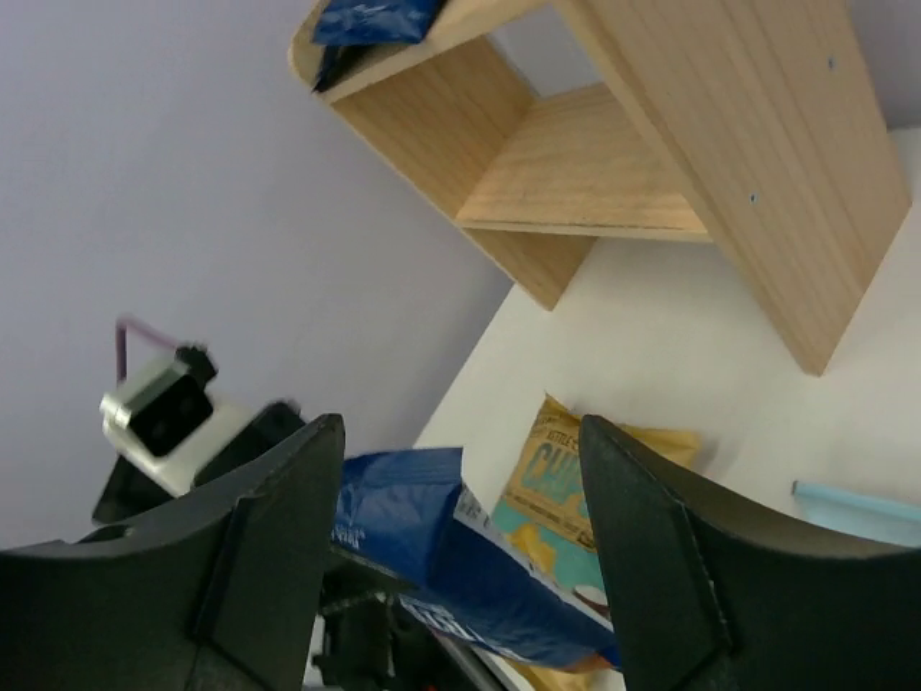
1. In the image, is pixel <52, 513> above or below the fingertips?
below
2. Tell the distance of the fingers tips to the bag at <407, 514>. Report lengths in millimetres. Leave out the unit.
74
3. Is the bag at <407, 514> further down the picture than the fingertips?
yes
